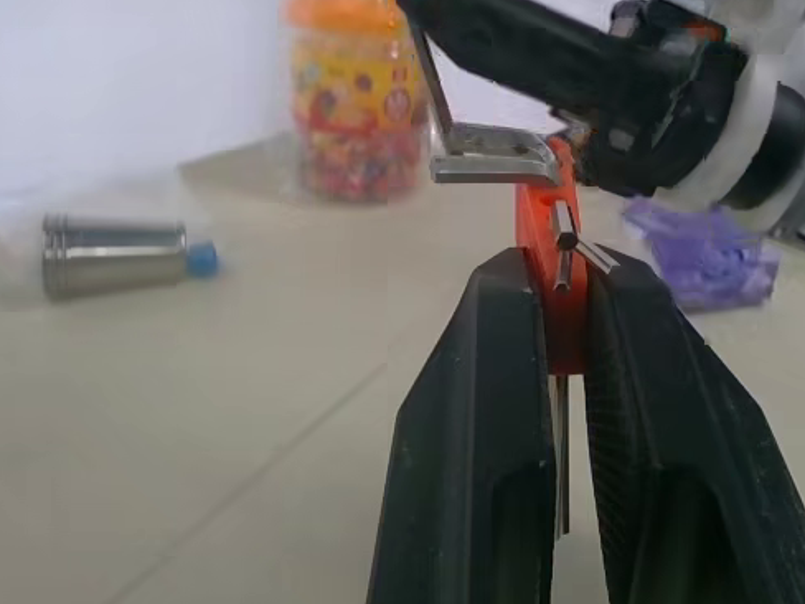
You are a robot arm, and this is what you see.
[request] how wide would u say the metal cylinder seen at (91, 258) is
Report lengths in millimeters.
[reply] 50 mm
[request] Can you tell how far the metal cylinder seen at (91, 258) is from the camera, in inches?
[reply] 17.6 in
